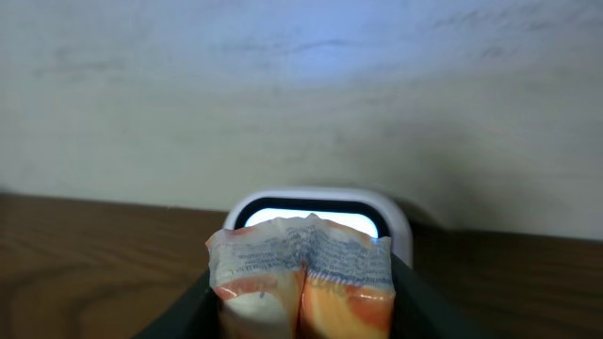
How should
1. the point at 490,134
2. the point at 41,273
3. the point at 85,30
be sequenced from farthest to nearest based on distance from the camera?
1. the point at 41,273
2. the point at 85,30
3. the point at 490,134

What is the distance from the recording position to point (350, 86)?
0.512ft

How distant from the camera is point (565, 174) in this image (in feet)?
0.522

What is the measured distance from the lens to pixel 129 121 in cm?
22.0

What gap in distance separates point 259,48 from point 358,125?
0.068 m

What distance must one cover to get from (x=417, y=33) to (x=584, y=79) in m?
0.073

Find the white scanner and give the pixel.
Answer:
(320, 206)

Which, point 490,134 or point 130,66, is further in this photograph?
point 130,66

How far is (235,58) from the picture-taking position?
0.164 metres

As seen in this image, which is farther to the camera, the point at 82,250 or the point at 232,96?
the point at 82,250

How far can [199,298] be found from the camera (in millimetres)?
66

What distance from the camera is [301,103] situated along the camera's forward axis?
0.565 feet

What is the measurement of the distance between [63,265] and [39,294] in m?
0.026

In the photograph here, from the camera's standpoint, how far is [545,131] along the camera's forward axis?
0.485ft

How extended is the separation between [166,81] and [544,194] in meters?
0.231

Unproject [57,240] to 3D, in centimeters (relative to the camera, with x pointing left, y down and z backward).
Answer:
(22.9, 6.9, -28.8)

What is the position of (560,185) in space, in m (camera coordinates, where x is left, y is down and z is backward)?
(-0.143, 0.010, -0.165)

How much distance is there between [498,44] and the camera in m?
0.127
